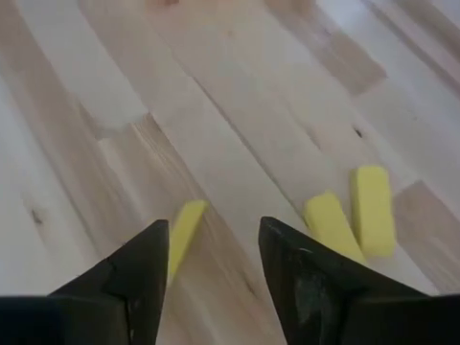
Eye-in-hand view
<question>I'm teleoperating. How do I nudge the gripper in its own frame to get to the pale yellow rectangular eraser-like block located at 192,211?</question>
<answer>left 0.008 meters, down 0.034 meters and forward 0.082 meters</answer>
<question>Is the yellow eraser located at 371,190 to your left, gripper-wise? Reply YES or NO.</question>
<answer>NO</answer>
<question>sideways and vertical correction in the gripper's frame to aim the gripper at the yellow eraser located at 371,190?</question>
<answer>right 0.111 meters and down 0.024 meters</answer>
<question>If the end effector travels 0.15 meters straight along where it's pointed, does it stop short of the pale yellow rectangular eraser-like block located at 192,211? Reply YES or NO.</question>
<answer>NO</answer>
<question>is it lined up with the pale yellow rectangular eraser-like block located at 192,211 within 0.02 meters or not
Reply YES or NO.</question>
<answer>NO</answer>
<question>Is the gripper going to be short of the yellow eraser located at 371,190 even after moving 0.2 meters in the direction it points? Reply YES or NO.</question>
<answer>NO</answer>
